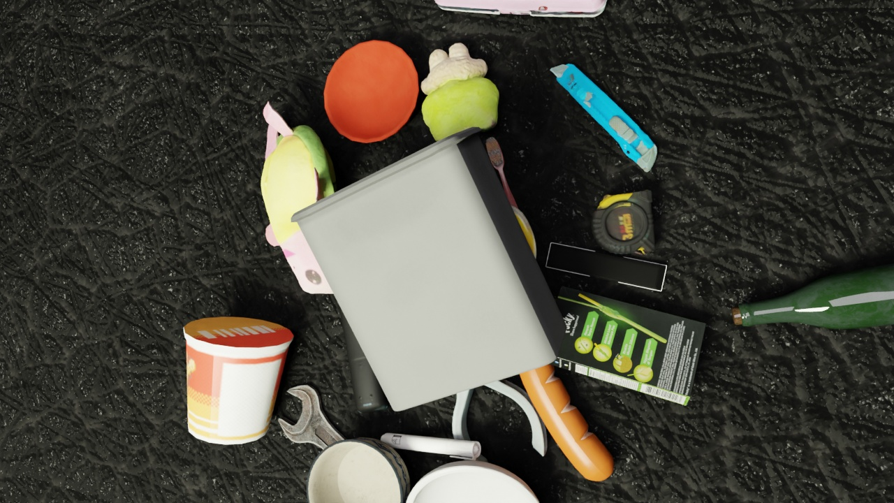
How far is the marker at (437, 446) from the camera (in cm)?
71.8
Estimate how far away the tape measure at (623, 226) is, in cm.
67.2
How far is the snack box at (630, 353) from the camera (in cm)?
65.4
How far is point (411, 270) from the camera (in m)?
0.580
